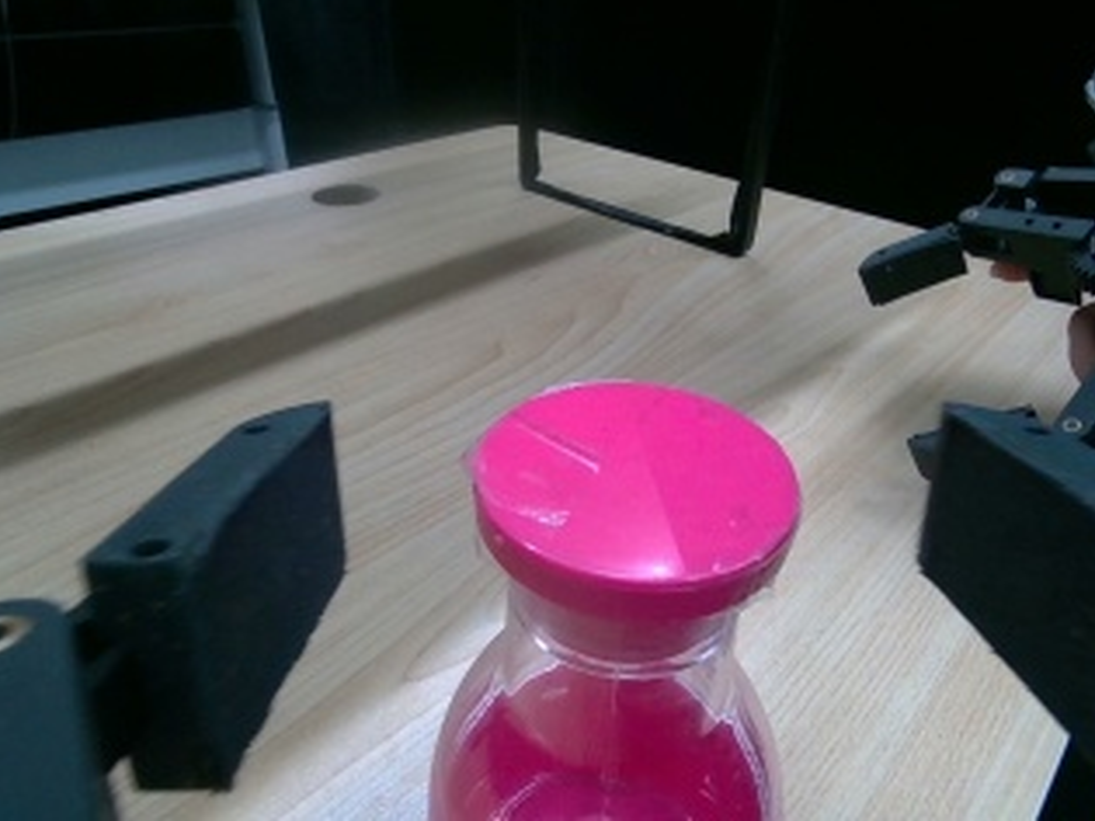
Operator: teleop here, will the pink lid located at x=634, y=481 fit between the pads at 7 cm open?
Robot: Yes.
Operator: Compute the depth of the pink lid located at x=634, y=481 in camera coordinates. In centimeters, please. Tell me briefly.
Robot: The camera is 9.5 cm from the pink lid located at x=634, y=481.
